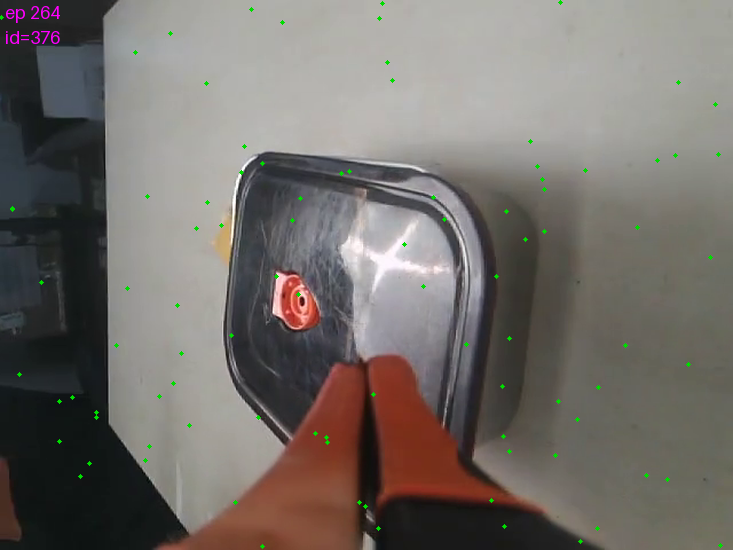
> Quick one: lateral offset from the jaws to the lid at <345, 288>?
left 10 millimeters
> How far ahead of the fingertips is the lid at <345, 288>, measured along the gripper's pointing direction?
152 millimeters
